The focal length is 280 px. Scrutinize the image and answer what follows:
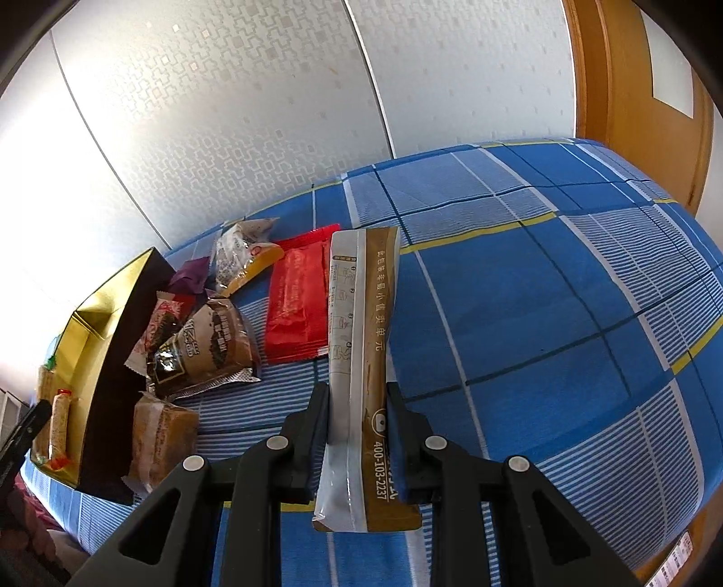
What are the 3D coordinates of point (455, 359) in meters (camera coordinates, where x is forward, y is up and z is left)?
(0.140, -0.024, -0.053)

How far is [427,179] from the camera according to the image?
0.258 metres

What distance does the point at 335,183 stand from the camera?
30.6cm

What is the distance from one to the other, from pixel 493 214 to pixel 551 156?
17.7 cm

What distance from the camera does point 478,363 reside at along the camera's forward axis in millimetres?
135

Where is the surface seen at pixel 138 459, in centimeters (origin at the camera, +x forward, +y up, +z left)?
(12.9, -10.2, 15.2)

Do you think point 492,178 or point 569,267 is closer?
point 569,267

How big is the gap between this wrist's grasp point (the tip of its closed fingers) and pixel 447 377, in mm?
47

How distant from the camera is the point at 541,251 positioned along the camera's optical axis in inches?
6.49

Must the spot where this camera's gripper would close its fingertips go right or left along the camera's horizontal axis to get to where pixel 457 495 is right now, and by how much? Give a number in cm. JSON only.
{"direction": "right", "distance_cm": 2.4}

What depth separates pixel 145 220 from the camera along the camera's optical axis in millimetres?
342

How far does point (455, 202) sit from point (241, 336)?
0.682ft

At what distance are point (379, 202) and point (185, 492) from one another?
26.2 cm

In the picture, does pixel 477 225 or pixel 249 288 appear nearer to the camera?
pixel 477 225

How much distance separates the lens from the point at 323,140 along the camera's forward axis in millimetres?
318

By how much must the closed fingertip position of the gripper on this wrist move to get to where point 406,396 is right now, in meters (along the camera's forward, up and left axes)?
(0.007, -0.006, -0.025)

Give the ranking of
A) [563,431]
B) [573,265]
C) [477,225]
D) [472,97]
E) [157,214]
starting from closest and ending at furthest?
[563,431], [573,265], [477,225], [472,97], [157,214]

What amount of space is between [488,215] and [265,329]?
199 mm

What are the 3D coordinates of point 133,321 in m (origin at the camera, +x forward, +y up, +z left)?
(0.199, -0.007, 0.210)

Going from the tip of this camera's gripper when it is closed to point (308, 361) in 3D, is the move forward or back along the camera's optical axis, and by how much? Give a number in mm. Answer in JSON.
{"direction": "forward", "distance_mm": 37}

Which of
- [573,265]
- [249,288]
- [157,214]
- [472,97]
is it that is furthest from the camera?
[157,214]

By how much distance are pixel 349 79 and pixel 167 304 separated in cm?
33.5

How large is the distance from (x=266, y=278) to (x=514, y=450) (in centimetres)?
21.8

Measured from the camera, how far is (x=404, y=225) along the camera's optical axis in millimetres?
221

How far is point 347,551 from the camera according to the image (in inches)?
3.72

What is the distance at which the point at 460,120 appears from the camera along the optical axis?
307 millimetres

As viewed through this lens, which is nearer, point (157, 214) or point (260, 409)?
point (260, 409)
